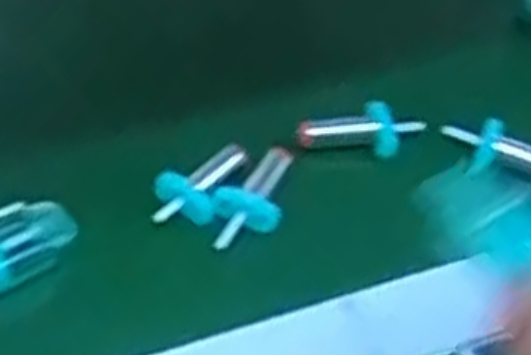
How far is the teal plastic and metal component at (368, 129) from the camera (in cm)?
57.6
